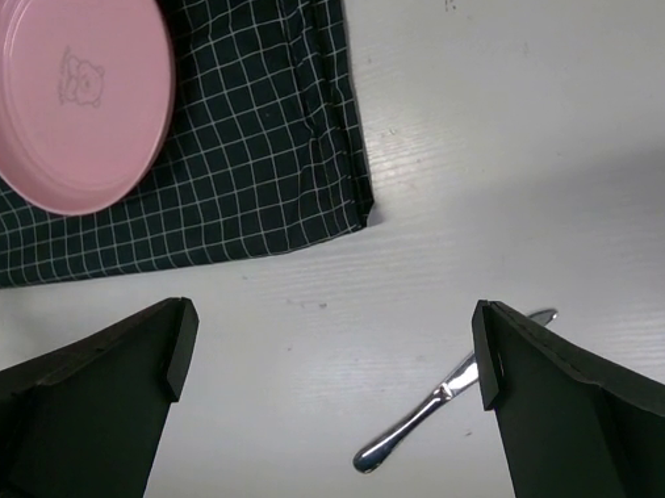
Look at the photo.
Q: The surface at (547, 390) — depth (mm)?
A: roughly 99 mm
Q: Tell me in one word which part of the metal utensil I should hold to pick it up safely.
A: Handle
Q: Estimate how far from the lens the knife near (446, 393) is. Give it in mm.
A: roughly 349 mm
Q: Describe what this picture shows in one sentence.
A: A pink plate sits on a dark checked cloth on a white surface, with a metal knife lying nearby between two dark gripper fingers.
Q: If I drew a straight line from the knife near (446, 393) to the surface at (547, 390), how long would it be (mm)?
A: roughly 262 mm
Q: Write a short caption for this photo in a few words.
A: Pink plate, checked cloth and knife
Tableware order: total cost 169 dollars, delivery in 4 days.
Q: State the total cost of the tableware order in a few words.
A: 169 dollars
